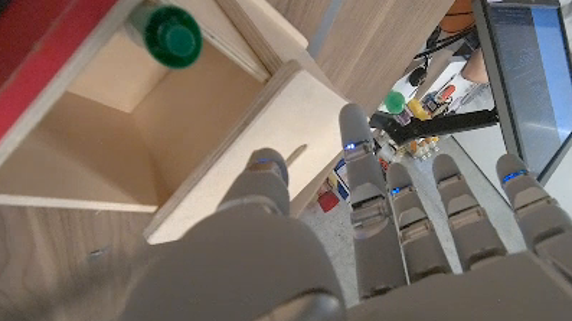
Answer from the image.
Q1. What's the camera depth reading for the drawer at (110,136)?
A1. 243 millimetres.

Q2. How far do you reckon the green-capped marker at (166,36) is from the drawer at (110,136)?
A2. 149 millimetres.

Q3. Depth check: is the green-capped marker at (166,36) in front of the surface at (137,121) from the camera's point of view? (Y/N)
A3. Y.

